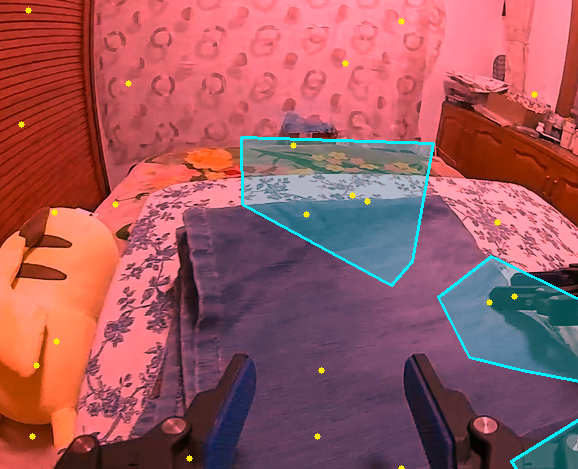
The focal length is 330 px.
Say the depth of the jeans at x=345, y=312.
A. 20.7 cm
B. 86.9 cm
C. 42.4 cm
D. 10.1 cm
A
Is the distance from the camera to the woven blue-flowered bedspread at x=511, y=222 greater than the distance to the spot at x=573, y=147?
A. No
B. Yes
A
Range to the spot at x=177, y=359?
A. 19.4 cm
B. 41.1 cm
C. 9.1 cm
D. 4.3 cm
A
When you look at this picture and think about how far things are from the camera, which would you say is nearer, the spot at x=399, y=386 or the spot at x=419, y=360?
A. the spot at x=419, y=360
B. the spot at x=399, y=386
A
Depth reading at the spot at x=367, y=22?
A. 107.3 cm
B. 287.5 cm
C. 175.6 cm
C
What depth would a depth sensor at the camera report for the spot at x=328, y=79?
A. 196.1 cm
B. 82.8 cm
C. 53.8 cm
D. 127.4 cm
A
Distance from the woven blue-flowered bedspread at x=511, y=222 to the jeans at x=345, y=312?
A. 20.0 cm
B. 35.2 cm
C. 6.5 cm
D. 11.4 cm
B
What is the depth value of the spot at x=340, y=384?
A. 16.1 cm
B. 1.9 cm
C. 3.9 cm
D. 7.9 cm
A
